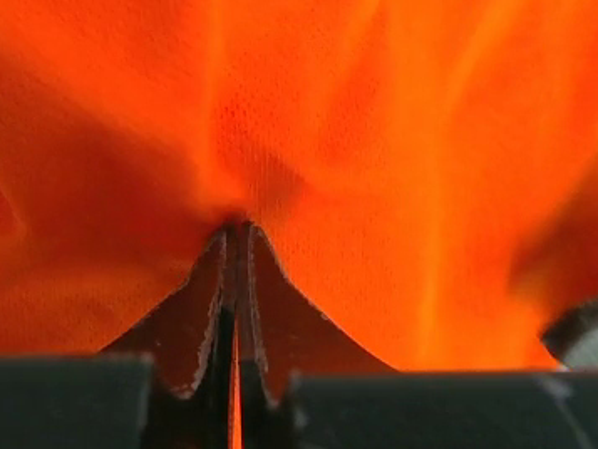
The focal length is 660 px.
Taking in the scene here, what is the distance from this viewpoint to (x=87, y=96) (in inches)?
4.31

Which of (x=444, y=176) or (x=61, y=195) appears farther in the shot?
(x=444, y=176)

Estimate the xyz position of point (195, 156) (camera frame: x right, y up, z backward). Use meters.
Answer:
(-0.020, 0.013, -0.125)

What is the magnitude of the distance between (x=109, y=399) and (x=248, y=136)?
0.346 ft

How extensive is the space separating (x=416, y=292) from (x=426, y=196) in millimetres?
25

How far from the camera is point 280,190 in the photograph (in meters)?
0.144

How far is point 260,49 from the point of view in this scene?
132 mm

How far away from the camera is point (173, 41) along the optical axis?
11.8 centimetres

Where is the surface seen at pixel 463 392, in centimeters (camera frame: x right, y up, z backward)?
(0.8, -0.8, -3.5)

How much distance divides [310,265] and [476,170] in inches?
2.32

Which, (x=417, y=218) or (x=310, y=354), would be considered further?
(x=417, y=218)

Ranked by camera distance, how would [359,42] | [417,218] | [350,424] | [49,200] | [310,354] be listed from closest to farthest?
1. [350,424]
2. [310,354]
3. [49,200]
4. [359,42]
5. [417,218]

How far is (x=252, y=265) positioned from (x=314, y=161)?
0.124 feet

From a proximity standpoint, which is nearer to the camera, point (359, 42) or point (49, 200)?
point (49, 200)

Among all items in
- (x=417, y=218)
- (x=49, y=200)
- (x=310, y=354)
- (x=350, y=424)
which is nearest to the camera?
(x=350, y=424)

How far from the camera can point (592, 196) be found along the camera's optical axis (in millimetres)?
209

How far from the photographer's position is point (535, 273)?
20.6 cm

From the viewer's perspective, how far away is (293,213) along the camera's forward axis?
0.488 ft

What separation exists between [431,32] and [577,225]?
3.41 inches

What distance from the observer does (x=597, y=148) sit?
8.02 inches

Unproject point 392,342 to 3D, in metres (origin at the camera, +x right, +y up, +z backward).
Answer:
(0.024, -0.030, -0.174)

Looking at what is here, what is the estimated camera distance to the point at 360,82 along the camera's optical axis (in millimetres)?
149
